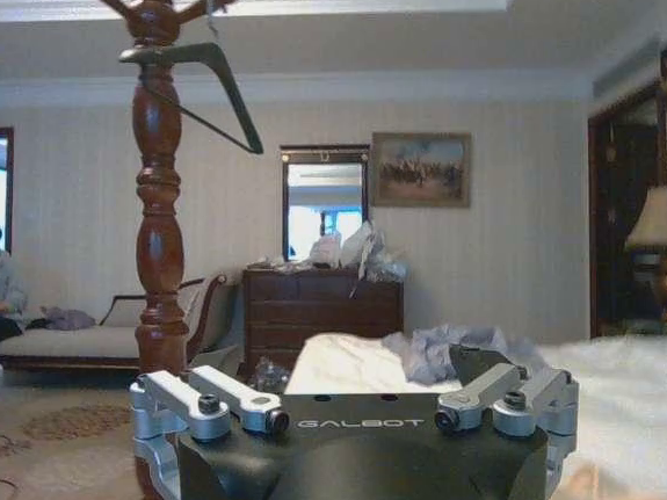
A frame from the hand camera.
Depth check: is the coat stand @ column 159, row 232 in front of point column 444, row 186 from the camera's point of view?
yes
